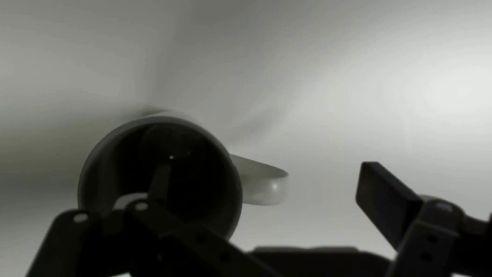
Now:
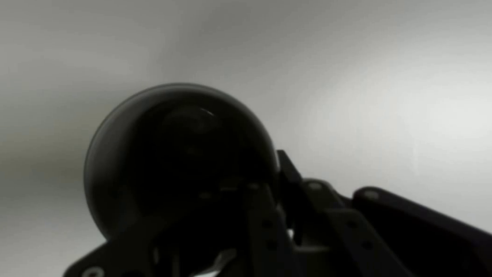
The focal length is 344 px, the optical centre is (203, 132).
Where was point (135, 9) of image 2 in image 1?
[137, 29]
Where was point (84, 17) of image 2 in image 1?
[91, 41]
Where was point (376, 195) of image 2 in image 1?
on the gripper
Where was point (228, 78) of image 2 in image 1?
[228, 83]
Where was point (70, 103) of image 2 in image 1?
[88, 120]
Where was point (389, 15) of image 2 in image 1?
[373, 9]
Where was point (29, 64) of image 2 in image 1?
[47, 89]
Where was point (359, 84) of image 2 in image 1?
[350, 76]
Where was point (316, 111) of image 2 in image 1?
[312, 105]
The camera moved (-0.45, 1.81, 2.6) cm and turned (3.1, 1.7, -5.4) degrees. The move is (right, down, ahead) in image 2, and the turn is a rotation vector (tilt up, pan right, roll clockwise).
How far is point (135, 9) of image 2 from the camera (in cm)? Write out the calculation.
In image 1: (137, 29)
Lens distortion: small
Without the rotation = (137, 29) rotated by (-3.1, -1.7, 5.4) degrees = (136, 42)
Parallax in y = 42 - 9 = 33 px
Pixels from centre = 42 - 132 = -90 px
Depth = (focal length * move down - pixels from centre * move ahead) / parallax = (344 * 1.81 - (-90) * 2.6) / 33 = (622.64 - (-234)) / 33 = 856.64 / 33 = 26.0 cm
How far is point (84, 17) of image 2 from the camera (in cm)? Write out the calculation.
In image 1: (91, 41)
Lens distortion: small
Without the rotation = (91, 41) rotated by (-3.1, -1.7, 5.4) degrees = (89, 49)
Parallax in y = 49 - 17 = 32 px
Pixels from centre = 49 - 132 = -83 px
Depth = (focal length * move down - pixels from centre * move ahead) / parallax = (344 * 1.81 - (-83) * 2.6) / 32 = (622.64 - (-215.8)) / 32 = 838.44 / 32 = 26.2 cm
